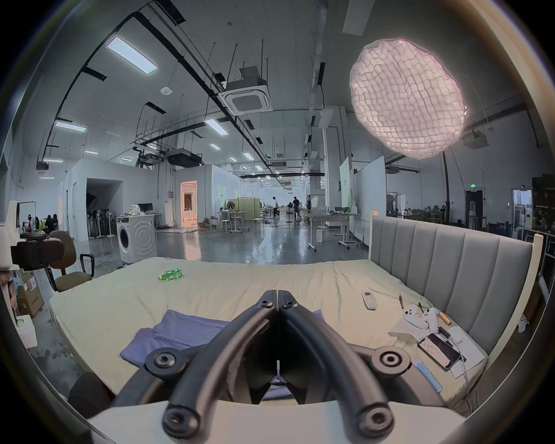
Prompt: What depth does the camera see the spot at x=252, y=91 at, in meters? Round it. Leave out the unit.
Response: 2.6

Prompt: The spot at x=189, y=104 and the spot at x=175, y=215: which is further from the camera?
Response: spot at x=175, y=215

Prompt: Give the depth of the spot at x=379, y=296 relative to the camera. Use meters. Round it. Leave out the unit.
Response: 0.6

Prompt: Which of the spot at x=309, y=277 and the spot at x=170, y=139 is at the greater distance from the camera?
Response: spot at x=170, y=139

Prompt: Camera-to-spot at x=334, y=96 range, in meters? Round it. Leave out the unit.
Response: 4.8

